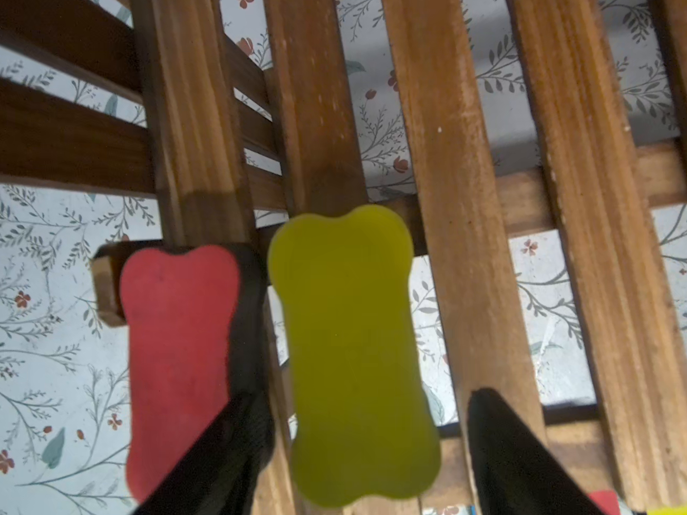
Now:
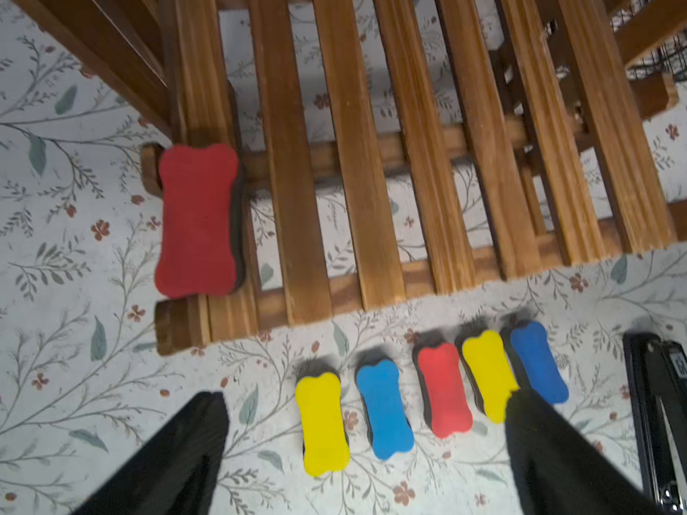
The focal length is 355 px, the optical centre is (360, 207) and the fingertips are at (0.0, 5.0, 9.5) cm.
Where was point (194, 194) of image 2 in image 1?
[172, 340]
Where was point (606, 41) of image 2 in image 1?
out of view
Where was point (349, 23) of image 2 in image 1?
out of view
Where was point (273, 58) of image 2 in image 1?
[303, 57]
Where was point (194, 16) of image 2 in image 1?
[178, 1]
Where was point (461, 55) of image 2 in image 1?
out of view
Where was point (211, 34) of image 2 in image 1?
[204, 29]
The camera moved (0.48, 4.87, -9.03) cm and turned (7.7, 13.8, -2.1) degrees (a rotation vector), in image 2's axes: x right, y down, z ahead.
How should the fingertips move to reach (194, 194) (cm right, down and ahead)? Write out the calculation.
Match in image 1: (172, 340)
Lens distortion: small
Corrected for the turn = (172, 340) rotated by (-7.7, -13.8, 2.1) degrees = (16, 420)
Disparity in y = 420 - 194 = 226 px
Pixels from centre = 420 - 207 = 213 px
Depth = (focal length * move down - pixels from centre * move ahead) / disparity = (355 * 4.87 - 213 * (-9.03)) / 226 = (1728.85 - (-1923.39)) / 226 = 3652.24 / 226 = 16.2 cm
Right of the camera = (x - centre x) * depth / focal length = (194 - 360) * 16.2 / 355 = -7.6 cm
Down from the camera = (y - centre y) * depth / focal length = (194 - 207) * 16.2 / 355 = -0.6 cm
Offset = (right, down, depth) - fingertips = (-7.6, -0.6, 16.2) - (0.0, 5.0, 9.5) = (-7.6, -5.6, 6.7) cm
Would closing now pinch that exact spot? no
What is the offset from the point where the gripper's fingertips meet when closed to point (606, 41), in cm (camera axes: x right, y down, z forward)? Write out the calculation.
Match in image 1: out of view, so can't triangulate
Depth by eye ≈ 22.8 cm
Right of the camera ≈ 15.8 cm
Down from the camera ≈ -10.0 cm
Offset = (right, down, depth) - fingertips = (15.8, -10.0, 22.8) - (0.0, 5.0, 9.5) = (15.8, -15.0, 13.3) cm
Would closing now pinch that exact spot? no
